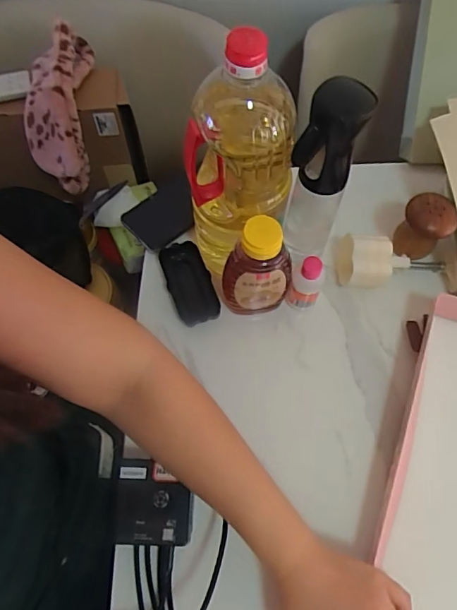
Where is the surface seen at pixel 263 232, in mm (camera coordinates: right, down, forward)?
(34, -71, 447)

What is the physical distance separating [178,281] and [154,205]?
126 millimetres

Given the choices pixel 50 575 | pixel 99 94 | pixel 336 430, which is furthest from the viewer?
pixel 99 94

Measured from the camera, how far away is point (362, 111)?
1.336 feet

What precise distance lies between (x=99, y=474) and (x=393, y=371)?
1.162 feet

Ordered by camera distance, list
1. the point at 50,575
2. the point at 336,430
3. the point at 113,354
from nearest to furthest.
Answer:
the point at 113,354 < the point at 50,575 < the point at 336,430

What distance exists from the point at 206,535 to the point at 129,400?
21.2 cm

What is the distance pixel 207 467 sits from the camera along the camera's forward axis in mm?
396

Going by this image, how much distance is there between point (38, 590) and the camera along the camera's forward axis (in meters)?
0.441

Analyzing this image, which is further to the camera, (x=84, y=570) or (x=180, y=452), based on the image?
(x=84, y=570)

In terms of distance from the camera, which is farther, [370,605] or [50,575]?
[50,575]

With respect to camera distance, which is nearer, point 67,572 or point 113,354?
point 113,354

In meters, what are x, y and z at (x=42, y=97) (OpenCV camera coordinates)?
(-0.258, -0.288, 0.630)

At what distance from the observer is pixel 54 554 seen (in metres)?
0.453

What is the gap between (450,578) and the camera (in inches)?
19.33

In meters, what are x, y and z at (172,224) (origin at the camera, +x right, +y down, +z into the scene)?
(-0.075, -0.108, 0.611)

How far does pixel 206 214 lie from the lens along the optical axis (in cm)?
51.3

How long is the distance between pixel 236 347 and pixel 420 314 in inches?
9.18

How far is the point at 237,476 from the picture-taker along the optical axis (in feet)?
1.298

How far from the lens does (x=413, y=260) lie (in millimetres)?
589

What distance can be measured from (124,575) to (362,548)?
0.241 meters

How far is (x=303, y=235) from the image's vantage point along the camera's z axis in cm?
59.9

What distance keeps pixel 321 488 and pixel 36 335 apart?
344 millimetres
